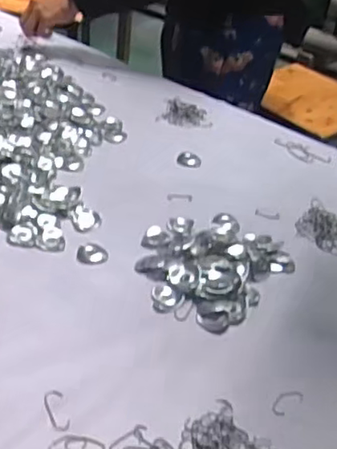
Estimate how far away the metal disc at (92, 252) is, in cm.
75.7
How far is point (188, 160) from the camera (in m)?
0.953
